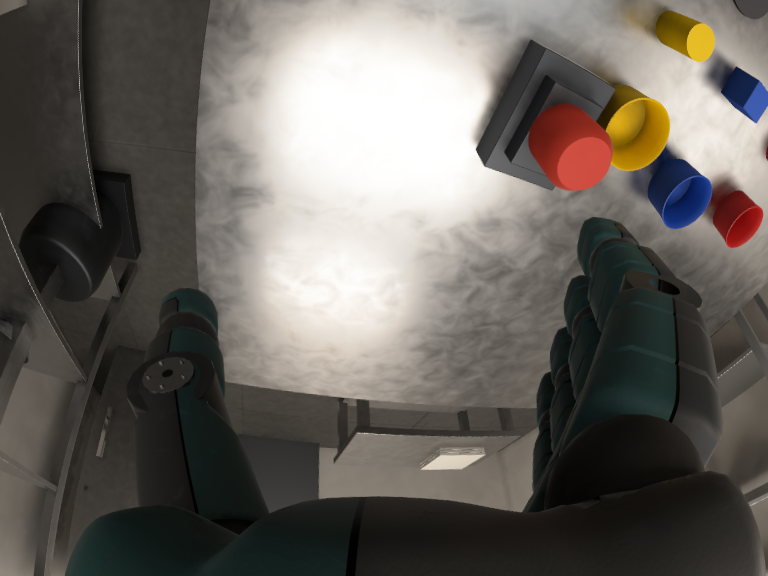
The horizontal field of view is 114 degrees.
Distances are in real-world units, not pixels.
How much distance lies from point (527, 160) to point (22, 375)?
288.1 cm

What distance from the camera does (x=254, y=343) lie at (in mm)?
845

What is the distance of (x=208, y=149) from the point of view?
487 mm

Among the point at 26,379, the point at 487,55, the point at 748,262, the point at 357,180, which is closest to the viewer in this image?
the point at 487,55

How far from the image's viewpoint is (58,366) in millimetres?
1187

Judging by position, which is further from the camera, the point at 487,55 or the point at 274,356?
the point at 274,356

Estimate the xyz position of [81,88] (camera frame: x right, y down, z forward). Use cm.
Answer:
(-98.2, -64.8, 86.2)

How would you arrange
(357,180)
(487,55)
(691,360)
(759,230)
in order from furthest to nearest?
(759,230) → (357,180) → (487,55) → (691,360)

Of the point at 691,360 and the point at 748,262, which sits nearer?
the point at 691,360

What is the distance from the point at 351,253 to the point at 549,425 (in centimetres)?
53.3

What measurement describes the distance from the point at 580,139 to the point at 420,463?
2.274m

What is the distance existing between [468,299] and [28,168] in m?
1.666

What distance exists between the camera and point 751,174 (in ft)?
1.724

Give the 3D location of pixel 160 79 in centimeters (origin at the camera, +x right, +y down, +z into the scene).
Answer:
(-81.5, -76.0, 110.1)

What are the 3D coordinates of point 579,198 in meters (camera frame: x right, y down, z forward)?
(0.332, -0.152, 0.586)

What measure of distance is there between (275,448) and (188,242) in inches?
104.29

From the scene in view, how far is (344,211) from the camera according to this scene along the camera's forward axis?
59.0 centimetres

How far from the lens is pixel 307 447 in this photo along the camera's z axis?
3.704 meters

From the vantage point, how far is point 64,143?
981 mm

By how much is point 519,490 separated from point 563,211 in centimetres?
432.5

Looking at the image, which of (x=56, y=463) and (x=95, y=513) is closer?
(x=56, y=463)

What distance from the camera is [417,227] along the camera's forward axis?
0.622 metres

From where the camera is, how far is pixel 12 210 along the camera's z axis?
113.0 centimetres
